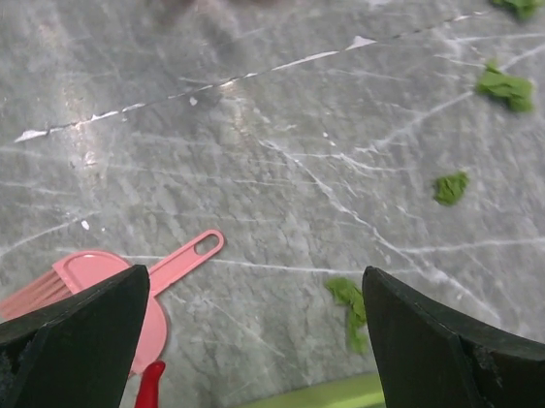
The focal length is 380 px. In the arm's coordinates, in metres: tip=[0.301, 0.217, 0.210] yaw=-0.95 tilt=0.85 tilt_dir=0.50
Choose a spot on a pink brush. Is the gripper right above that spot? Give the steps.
Pink brush: pixel (95, 268)
Going straight down, the gripper lands at: (235, 243)
Offset right in the picture ≈ -0.122 m
Offset up in the picture ≈ -0.021 m
Picture right, in the arm's axes = (cos(yaw), sin(yaw)) = (cos(-0.95), sin(-0.95)) = (0.582, -0.813)
Picture up, in the arm's axes = (-sin(yaw), cos(yaw)) = (0.813, 0.582)
Move = offset right × picture right + offset up × picture up = -0.122 × (0.582, -0.813) + (-0.021) × (0.813, 0.582) = (-0.088, 0.087) m
Goal = tip + move = (0.301, 0.217) + (-0.088, 0.087) = (0.213, 0.304) m
Length of the move = √((-0.088)² + 0.087²) = 0.124 m
Lined up (within 0.02 m)? 0.124 ≥ 0.02, so no
